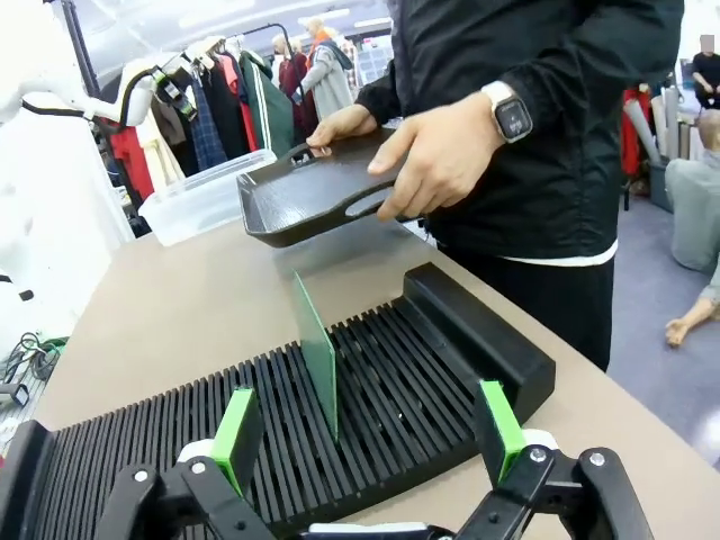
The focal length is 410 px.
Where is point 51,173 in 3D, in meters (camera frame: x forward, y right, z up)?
(1.543, -1.530, 0.517)

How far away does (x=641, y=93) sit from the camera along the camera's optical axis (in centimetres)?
214.0

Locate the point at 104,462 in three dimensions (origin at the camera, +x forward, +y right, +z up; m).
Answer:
(0.278, -0.223, -0.161)

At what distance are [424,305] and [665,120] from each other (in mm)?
2842

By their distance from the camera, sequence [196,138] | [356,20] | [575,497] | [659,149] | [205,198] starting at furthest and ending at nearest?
[356,20] → [659,149] → [196,138] → [205,198] → [575,497]

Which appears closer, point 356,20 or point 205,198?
point 205,198

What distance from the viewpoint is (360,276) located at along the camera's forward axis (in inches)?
19.66

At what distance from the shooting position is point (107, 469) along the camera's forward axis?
0.881ft

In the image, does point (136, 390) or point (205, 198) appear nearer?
point (136, 390)

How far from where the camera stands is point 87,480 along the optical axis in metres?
0.259

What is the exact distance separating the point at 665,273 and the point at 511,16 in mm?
1915

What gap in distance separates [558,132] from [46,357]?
44.42 inches

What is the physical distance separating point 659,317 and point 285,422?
1.793 meters

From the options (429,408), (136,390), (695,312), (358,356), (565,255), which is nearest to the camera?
(429,408)

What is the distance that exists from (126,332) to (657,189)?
3028 millimetres

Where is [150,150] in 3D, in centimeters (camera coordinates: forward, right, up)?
(181.8, -107.8, 65.6)

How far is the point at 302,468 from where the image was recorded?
0.247 metres

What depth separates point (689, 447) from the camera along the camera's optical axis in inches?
7.20

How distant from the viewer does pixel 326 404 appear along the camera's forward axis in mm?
284

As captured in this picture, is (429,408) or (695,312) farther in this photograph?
(695,312)

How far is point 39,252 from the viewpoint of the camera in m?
0.828

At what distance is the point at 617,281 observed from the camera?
68.76 inches

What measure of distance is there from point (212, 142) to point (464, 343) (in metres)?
1.897
